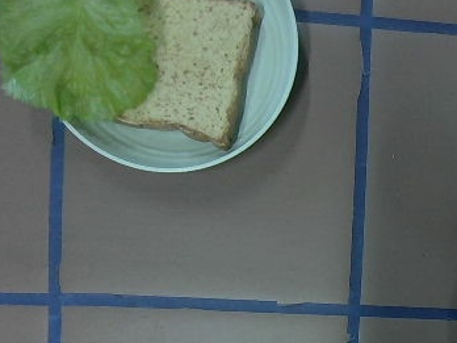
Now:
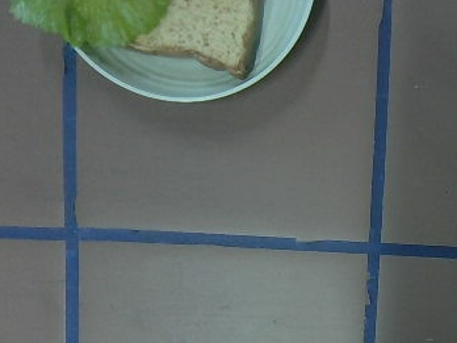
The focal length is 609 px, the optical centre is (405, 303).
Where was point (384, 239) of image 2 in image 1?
[363, 301]
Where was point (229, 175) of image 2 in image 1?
[212, 241]
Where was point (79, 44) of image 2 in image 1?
[68, 118]
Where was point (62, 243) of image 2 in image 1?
[45, 309]
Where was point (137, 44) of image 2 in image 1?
[124, 118]
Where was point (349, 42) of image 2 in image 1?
[329, 116]
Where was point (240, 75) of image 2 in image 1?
[224, 147]
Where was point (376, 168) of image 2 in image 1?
[355, 234]
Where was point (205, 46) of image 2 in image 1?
[190, 120]
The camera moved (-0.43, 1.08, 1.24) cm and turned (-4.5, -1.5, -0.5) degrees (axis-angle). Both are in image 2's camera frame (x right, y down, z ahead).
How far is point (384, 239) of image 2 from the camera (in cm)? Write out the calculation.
Same point in image 1: (363, 301)
Lens distortion: small
Corrected for the turn = (363, 301) rotated by (4.5, 1.5, 0.5) degrees = (379, 253)
Parallax in y = 253 - 239 = 14 px
Pixels from centre = 253 - 303 = -50 px
Depth = (focal length * move down - pixels from centre * move ahead) / parallax = (609 * 1.08 - (-50) * 1.24) / 14 = (657.72 - (-62)) / 14 = 719.72 / 14 = 51.4 cm
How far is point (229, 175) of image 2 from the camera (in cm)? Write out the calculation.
Same point in image 1: (212, 241)
Lens distortion: small
Corrected for the turn = (212, 241) rotated by (4.5, 1.5, 0.5) degrees = (228, 191)
Parallax in y = 191 - 175 = 16 px
Pixels from centre = 191 - 303 = -112 px
Depth = (focal length * move down - pixels from centre * move ahead) / parallax = (609 * 1.08 - (-112) * 1.24) / 16 = (657.72 - (-138.88)) / 16 = 796.6 / 16 = 49.8 cm
